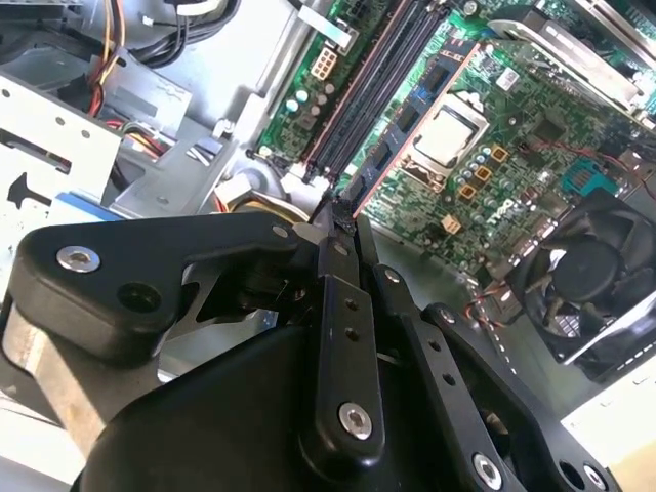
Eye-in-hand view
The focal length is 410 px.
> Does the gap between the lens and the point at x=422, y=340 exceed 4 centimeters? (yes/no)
Yes.
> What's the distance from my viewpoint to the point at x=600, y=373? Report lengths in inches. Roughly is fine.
9 inches.
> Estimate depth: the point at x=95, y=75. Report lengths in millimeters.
241 millimeters.
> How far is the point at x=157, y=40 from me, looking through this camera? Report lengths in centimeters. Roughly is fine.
29 centimeters.
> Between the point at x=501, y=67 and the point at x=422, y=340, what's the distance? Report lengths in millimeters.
265 millimeters.
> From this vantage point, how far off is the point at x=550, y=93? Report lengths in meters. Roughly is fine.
0.30 meters.
